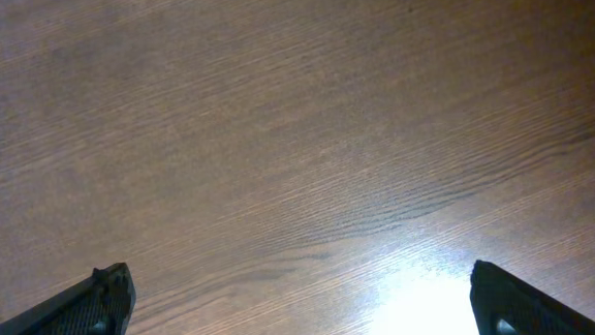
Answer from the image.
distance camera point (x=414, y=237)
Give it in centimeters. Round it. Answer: about 33 centimeters
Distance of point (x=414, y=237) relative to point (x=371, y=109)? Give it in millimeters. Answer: about 133 millimeters
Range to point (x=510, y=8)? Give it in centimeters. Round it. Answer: about 34 centimeters
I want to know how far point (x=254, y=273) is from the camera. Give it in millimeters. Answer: about 319 millimeters
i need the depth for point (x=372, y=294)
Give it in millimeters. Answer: about 328 millimeters
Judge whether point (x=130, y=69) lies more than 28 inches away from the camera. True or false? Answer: false
